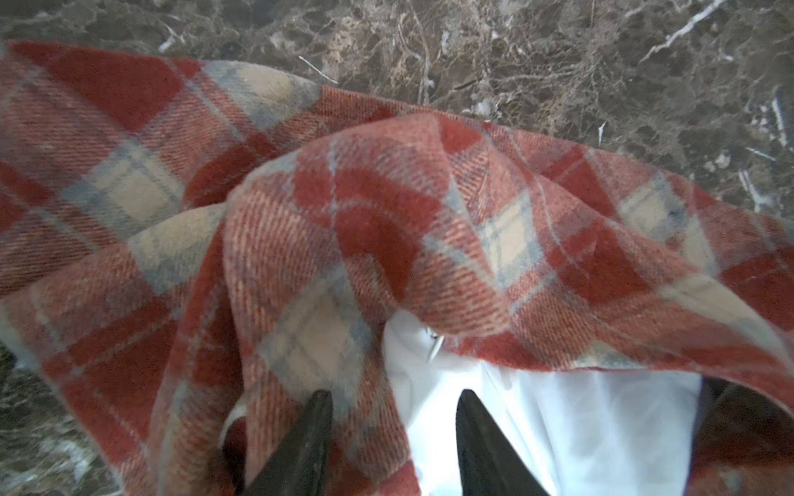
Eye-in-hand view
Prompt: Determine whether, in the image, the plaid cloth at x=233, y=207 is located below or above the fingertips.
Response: above

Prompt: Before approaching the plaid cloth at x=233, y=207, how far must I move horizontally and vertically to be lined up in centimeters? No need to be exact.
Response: 5 left, then 6 up

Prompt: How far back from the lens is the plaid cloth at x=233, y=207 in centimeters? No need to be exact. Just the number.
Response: 8

